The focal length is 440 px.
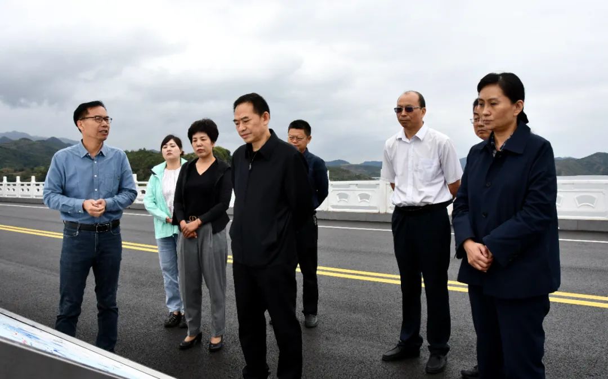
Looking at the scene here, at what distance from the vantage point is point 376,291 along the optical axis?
551 centimetres

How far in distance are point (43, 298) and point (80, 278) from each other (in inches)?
108

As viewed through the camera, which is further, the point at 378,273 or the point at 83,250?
the point at 378,273

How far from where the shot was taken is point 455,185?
358 cm

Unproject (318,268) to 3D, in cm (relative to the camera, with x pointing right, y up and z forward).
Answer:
(23, -124, 687)

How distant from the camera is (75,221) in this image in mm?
3381

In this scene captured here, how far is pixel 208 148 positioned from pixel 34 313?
295cm

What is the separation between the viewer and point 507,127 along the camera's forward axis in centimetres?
239

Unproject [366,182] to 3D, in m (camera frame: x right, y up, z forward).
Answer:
(1.94, 0.21, 13.71)

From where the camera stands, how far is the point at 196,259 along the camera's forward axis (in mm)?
3973

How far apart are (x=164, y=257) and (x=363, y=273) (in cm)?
308

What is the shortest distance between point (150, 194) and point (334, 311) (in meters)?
2.33

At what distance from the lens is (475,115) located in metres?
4.34

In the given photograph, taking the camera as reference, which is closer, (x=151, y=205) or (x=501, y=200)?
(x=501, y=200)

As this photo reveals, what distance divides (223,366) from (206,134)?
198 cm

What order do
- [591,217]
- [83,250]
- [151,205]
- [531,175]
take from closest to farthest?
[531,175] < [83,250] < [151,205] < [591,217]

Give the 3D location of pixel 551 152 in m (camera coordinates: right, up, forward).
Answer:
(1.29, 0.19, 2.28)

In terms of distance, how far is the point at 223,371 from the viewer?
133 inches

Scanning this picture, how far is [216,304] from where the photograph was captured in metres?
3.88

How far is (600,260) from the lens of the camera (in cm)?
721

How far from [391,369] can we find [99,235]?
2488 mm

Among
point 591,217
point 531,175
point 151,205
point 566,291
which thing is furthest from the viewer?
point 591,217
